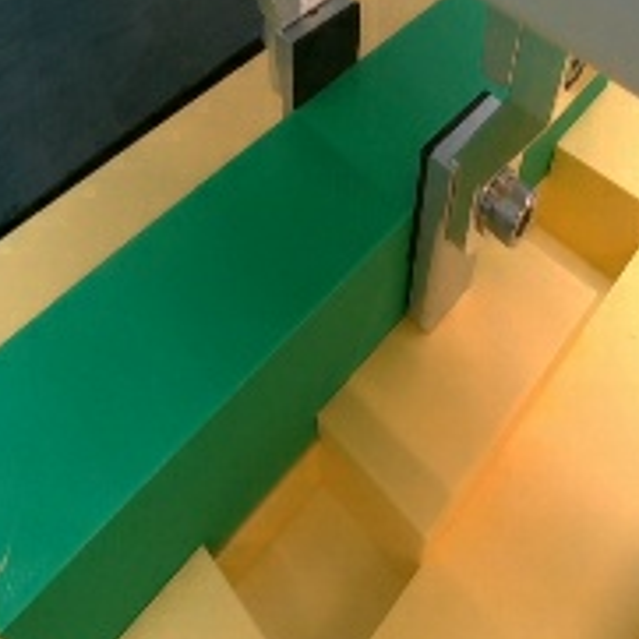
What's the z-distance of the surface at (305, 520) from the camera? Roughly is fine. about 6 inches
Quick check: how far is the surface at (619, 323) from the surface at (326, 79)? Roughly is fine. about 4 inches
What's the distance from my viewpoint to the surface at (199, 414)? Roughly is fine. about 4 inches
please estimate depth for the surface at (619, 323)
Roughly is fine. about 6 inches
